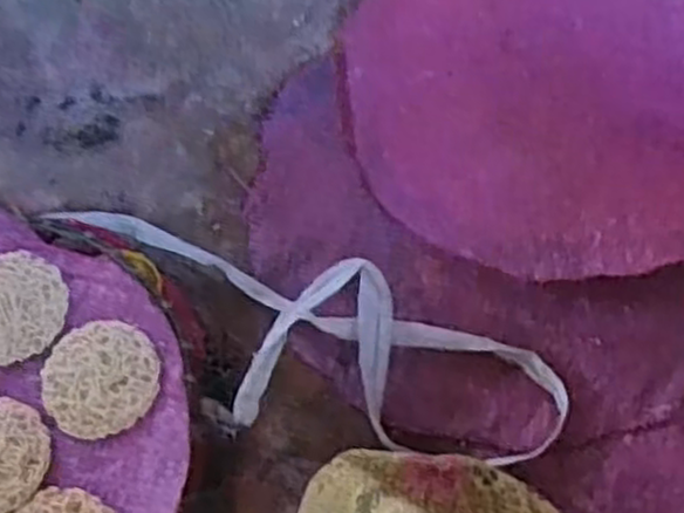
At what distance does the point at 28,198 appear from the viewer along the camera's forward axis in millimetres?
676

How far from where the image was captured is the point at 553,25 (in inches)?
28.41

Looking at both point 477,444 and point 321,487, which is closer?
point 321,487

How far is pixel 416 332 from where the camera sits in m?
0.611

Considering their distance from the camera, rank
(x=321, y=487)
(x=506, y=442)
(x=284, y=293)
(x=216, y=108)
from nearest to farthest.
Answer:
(x=321, y=487), (x=506, y=442), (x=284, y=293), (x=216, y=108)

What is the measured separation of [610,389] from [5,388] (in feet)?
1.321

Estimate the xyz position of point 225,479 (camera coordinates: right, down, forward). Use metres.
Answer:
(-0.076, 0.145, 0.575)

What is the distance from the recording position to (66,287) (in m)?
0.603

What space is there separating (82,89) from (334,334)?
1.014ft

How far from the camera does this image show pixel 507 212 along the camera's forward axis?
2.120 feet

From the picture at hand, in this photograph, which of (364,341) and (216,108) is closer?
(364,341)

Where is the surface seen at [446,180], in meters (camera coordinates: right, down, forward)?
(0.077, -0.056, 0.663)

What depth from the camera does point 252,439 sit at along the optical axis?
0.589 m

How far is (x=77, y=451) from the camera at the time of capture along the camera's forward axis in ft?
1.828

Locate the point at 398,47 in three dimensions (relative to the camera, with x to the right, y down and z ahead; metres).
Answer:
(0.045, -0.167, 0.715)

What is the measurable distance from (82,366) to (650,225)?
1.294 feet

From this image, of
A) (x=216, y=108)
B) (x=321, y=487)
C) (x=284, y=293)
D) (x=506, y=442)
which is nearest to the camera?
(x=321, y=487)

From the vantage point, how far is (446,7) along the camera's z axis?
2.393 ft

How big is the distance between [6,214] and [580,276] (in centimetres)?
40.8

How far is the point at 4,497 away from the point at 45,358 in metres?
0.093

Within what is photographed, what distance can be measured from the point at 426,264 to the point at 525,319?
0.079 meters

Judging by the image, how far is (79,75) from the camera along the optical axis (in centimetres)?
73.5

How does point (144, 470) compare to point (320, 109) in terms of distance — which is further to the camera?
point (320, 109)
